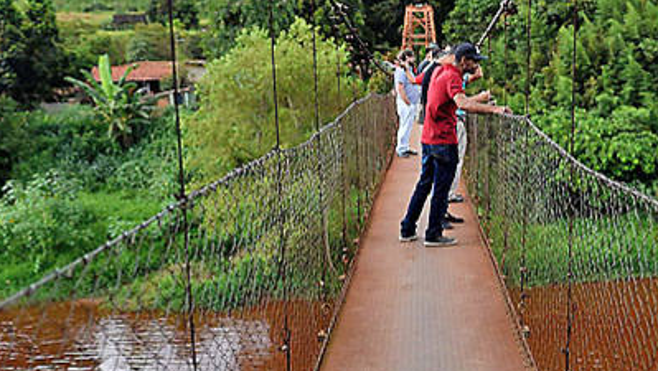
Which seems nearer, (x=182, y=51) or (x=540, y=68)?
(x=540, y=68)

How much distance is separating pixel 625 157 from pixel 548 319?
7014 millimetres

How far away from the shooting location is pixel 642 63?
11.6 m

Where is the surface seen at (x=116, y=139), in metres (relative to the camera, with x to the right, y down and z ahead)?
(-4.25, -0.92, 17.31)

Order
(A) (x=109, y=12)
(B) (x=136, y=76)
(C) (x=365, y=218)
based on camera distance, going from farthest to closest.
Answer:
(A) (x=109, y=12)
(B) (x=136, y=76)
(C) (x=365, y=218)

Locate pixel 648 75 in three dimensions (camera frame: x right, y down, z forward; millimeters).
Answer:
(4646, -1610, 11476)

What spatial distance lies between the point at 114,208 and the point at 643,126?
8.81 meters

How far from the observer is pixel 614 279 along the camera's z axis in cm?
296

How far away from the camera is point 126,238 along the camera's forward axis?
64.0 inches

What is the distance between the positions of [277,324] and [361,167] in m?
3.20

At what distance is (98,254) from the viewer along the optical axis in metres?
1.50

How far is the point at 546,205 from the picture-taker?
125 inches

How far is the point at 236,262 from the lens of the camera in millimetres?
2974

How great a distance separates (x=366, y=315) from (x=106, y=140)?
1515 cm

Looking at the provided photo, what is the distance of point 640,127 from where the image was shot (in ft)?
35.3

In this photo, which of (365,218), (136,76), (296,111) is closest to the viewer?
(365,218)

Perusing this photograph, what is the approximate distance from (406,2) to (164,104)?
20.7 feet

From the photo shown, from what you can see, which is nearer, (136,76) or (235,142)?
(235,142)

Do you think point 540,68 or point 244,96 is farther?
point 540,68

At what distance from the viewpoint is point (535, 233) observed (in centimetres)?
412

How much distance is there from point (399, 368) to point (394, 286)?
0.88 metres

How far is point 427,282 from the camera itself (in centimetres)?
349

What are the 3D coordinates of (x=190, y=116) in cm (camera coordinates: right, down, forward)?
(-193, -98, 1205)
